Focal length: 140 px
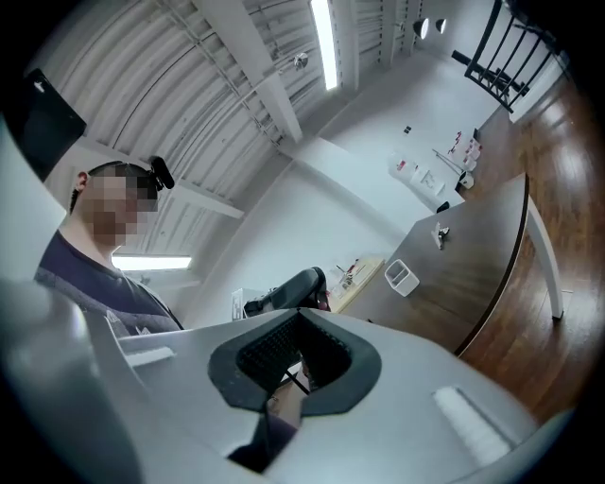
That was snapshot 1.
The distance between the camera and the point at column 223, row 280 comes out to 2.5 m.
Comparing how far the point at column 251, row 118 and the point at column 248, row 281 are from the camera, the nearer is the point at column 251, row 118.
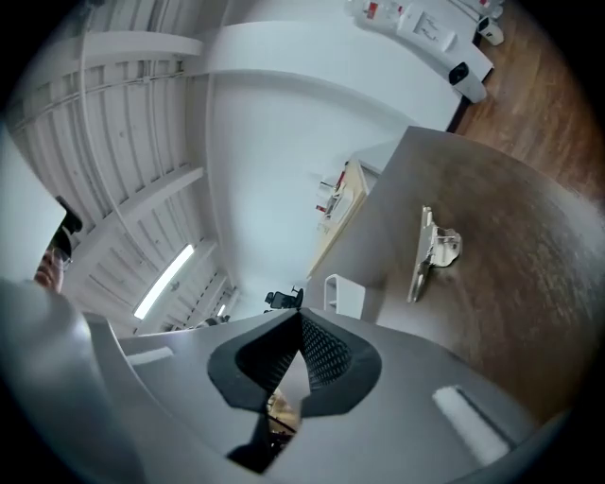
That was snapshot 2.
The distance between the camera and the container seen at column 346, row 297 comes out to 0.3 m.
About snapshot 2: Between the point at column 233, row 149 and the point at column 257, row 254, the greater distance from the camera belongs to the point at column 257, row 254.
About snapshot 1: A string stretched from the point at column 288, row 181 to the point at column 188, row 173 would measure 1.5 m.
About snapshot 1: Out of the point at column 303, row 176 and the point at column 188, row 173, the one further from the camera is the point at column 303, row 176.
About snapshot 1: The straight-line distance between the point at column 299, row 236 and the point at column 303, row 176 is 1.0 m.
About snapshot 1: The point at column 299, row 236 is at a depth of 2.2 m.
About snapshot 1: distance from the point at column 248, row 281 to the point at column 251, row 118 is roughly 2.5 m
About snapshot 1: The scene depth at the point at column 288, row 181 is 2.3 m.
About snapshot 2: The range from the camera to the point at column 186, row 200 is 2.0 m.
